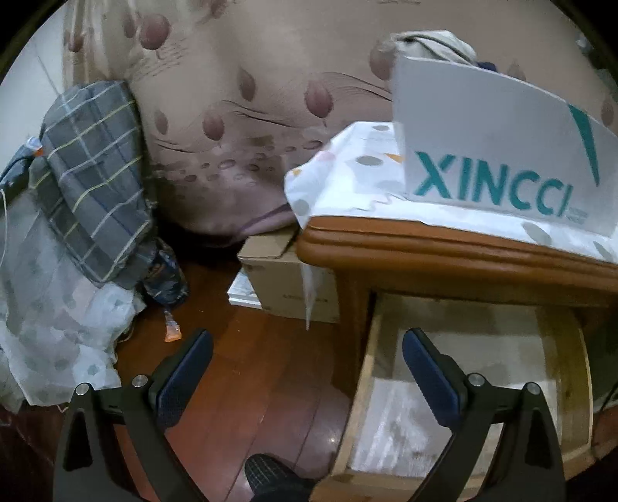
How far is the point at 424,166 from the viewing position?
153 mm

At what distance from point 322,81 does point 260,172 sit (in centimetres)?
28.1

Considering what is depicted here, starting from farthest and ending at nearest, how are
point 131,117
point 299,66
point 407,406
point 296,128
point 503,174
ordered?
point 131,117 > point 296,128 > point 299,66 > point 407,406 > point 503,174

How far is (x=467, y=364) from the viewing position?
26.0cm

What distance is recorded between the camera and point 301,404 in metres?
0.501

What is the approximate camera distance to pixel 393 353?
303 millimetres

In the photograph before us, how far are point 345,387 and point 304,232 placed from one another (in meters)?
0.478

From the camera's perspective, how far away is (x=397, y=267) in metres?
0.156

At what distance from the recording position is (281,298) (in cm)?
63.3

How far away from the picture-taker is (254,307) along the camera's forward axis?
746mm

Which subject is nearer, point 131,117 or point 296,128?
point 296,128

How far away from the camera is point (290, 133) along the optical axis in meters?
0.476

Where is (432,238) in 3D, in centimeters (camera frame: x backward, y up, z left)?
(-14.4, 1.6, -8.3)

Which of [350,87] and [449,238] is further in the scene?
[350,87]

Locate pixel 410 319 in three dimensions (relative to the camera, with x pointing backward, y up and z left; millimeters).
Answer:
(-337, -88, -158)

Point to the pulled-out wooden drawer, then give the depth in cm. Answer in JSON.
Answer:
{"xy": [362, 387], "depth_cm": 22.0}

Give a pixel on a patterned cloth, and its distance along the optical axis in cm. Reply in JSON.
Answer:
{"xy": [347, 174], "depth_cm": 22.6}

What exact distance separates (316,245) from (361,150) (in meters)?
0.180

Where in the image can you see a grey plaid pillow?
(92,181)

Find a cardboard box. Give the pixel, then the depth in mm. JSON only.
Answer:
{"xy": [286, 278], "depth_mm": 565}

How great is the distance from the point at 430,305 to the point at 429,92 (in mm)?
318
